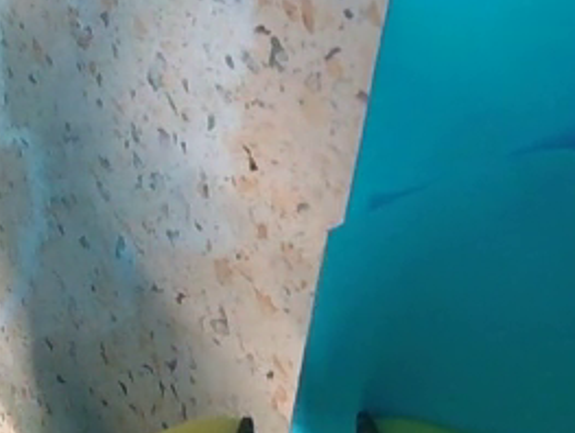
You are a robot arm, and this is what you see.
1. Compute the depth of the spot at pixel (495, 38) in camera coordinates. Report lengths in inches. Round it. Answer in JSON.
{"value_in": 3}
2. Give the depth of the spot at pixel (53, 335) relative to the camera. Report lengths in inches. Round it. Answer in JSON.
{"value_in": 7}
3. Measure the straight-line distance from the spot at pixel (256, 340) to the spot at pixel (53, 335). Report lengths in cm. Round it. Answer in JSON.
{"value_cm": 7}
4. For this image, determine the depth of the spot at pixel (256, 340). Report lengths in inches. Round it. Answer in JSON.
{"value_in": 5}
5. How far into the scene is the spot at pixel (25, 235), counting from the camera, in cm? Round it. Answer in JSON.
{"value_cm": 17}
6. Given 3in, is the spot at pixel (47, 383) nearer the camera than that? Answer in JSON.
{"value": false}
